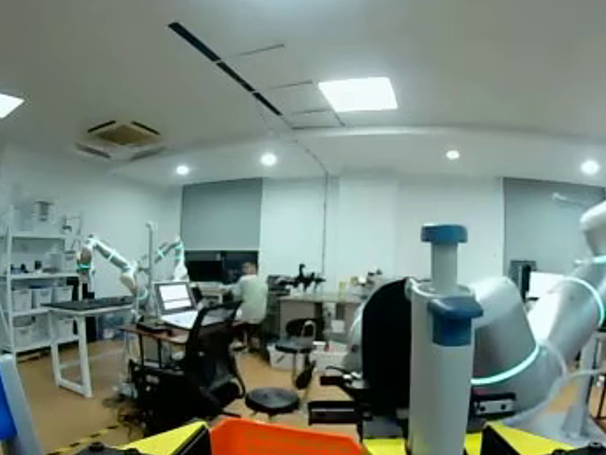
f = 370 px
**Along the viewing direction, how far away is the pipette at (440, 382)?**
0.12 metres

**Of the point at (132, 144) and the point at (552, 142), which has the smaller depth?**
the point at (552, 142)

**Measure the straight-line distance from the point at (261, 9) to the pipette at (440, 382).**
2.35 metres

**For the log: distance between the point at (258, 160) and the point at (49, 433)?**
3.99 metres

